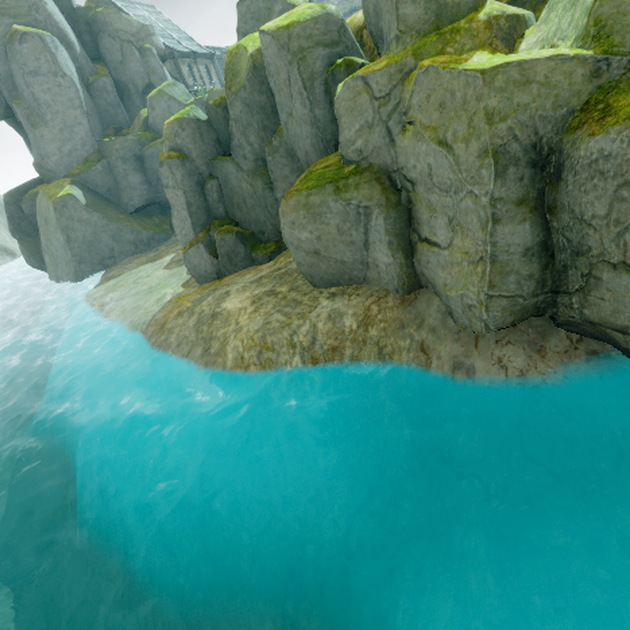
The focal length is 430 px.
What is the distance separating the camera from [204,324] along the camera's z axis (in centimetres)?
1336

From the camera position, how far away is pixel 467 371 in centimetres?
809

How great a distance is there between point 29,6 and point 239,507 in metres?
35.8

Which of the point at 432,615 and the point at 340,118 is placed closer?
the point at 432,615

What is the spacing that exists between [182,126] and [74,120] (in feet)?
63.8

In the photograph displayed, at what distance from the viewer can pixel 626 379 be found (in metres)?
6.84

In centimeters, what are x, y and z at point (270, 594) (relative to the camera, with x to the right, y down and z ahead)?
(-100, 642, 970)

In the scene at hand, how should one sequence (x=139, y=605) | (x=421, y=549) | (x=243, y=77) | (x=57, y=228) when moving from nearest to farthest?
(x=421, y=549) → (x=139, y=605) → (x=243, y=77) → (x=57, y=228)

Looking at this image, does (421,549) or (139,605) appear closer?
(421,549)

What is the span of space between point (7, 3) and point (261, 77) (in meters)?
27.3

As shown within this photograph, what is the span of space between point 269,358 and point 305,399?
1485 mm

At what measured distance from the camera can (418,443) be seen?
870cm

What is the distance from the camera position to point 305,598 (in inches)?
366

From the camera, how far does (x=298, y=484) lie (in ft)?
33.2

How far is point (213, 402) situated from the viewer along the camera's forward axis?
11781mm

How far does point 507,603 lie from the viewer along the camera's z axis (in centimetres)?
609

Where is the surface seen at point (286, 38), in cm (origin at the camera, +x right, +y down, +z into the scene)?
(-67, -710, 1169)

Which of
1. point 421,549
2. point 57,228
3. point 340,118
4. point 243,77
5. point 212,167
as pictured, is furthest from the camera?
point 57,228

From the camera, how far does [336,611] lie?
341 inches

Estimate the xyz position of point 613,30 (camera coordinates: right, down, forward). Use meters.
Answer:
(4.21, -4.00, 5.93)

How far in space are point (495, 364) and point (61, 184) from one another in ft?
102

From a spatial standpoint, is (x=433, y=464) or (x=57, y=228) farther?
(x=57, y=228)

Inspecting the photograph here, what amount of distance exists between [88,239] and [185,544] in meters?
24.4
